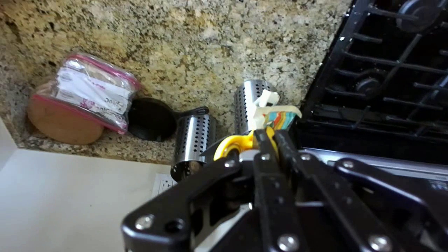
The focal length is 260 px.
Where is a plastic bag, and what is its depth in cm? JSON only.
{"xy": [92, 89], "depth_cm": 60.3}
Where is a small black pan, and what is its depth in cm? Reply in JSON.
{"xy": [151, 118], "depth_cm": 73.7}
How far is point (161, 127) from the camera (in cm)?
76.0
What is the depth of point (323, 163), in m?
0.12
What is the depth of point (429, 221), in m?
0.09
